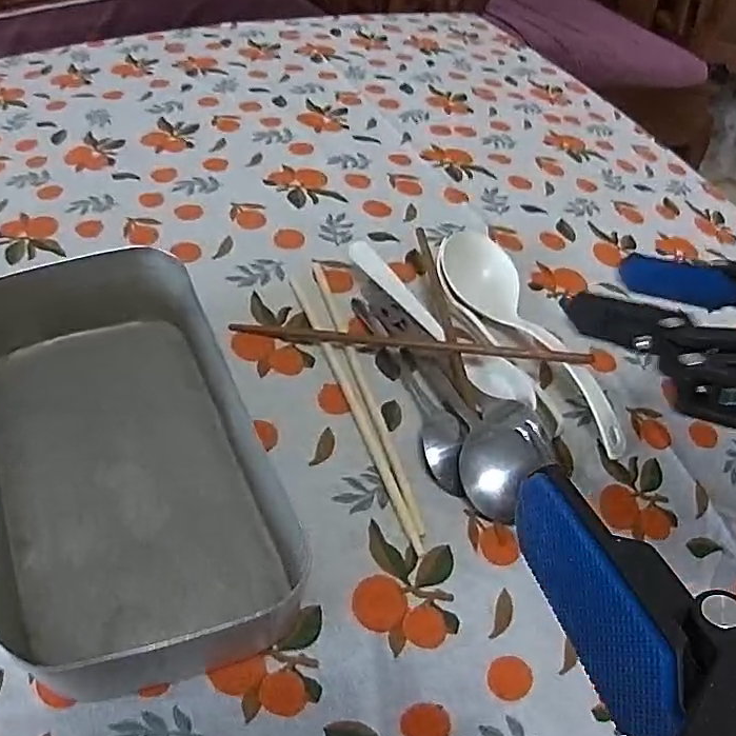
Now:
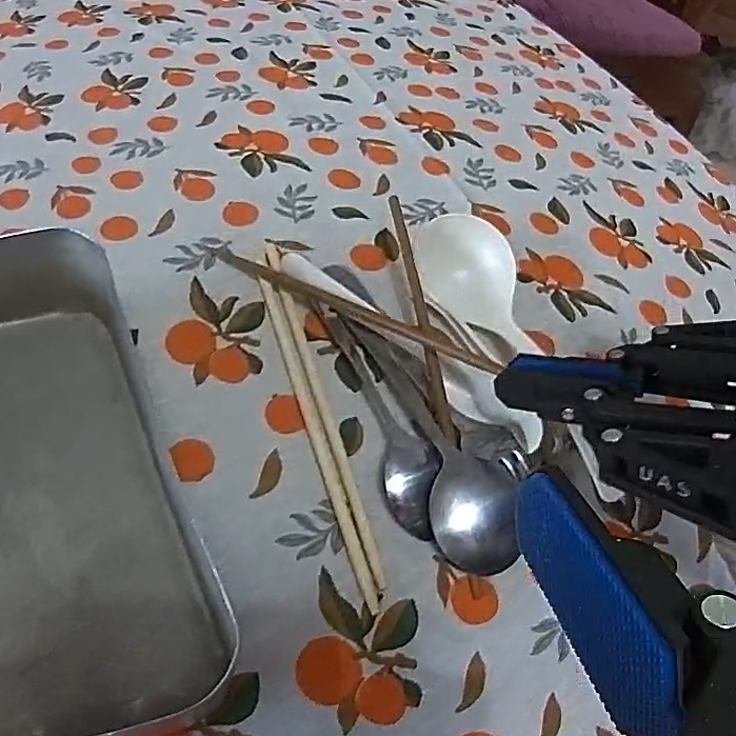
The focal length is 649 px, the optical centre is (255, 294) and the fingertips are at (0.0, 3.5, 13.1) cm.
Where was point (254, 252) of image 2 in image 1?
[303, 270]
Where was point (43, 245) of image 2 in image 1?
[129, 261]
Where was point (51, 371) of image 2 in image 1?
[132, 368]
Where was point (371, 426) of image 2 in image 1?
[408, 406]
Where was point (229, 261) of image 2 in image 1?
[282, 278]
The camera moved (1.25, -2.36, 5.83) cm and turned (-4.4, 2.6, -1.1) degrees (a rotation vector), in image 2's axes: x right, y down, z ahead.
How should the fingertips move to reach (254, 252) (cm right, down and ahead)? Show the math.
Same point in image 1: (303, 270)
Lens distortion: small
Corrected for the turn = (303, 270) rotated by (4.4, -2.6, 1.1) degrees = (275, 221)
Disparity in y = 221 - 252 = -31 px
Pixels from centre = 221 - 294 = -73 px
Depth = (focal length × move down - pixels from centre × move ahead) / disparity = (649 × (-2.36) - (-73) × 5.83) / (-31) = (-1531.64 - (-425.59)) / (-31) = -1106.05 / (-31) = 35.7 cm
Right of the camera = (x - centre x) × depth / focal length = (254 - 255) × 35.7 / 649 = -0.1 cm
Down from the camera = (y - centre y) × depth / focal length = (252 - 294) × 35.7 / 649 = -2.3 cm
From the fingertips = (right, down, depth) - fingertips = (-0.1, -2.3, 35.7) - (0.0, 3.5, 13.1) = (-0.1, -5.8, 22.6) cm
Between the fingers? no
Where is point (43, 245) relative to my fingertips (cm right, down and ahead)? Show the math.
Same point in image 1: (129, 261)
Lens distortion: too large to triangulate
Depth by eye ≈ 28.3 cm
Right of the camera ≈ -9.6 cm
Down from the camera ≈ -2.2 cm
From the fingertips = (right, down, depth) - fingertips = (-9.6, -2.2, 28.3) - (0.0, 3.5, 13.1) = (-9.6, -5.7, 15.2) cm
Between the fingers? no
